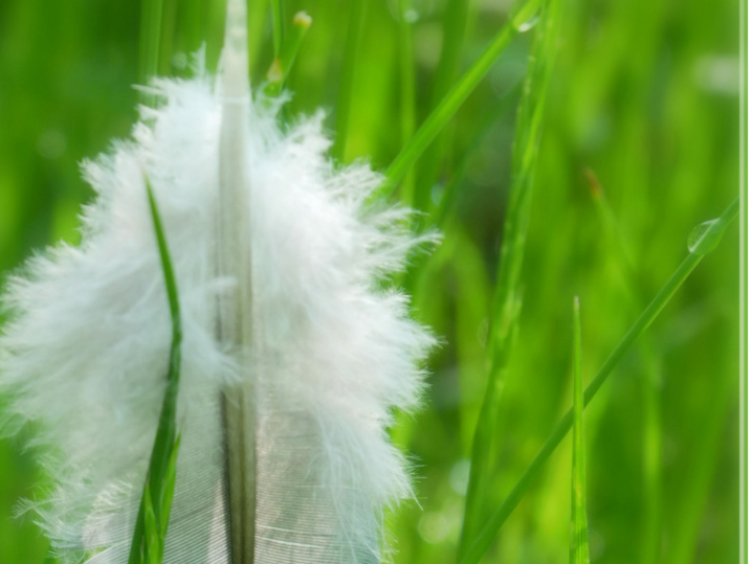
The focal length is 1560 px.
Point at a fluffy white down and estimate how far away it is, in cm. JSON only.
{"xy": [123, 314], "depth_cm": 11.3}
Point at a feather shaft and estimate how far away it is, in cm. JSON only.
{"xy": [237, 341], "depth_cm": 11.6}
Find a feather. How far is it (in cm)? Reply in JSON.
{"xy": [239, 471], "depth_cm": 12.3}
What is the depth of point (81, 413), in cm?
11.5
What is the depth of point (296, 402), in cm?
11.9
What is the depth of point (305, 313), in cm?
11.6
